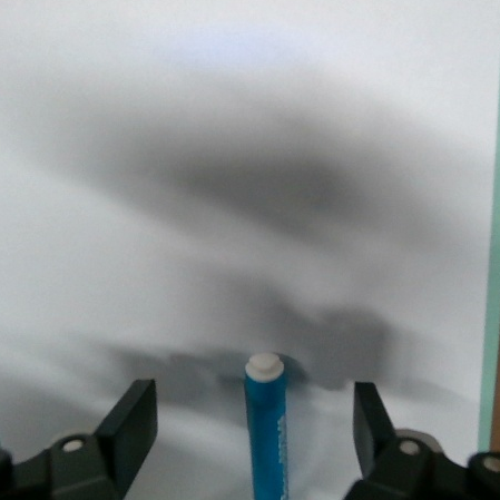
> How much higher or lower than the tool line is the marker seen at <267, 438>, as seen by the wrist camera? Round it.
2 cm down
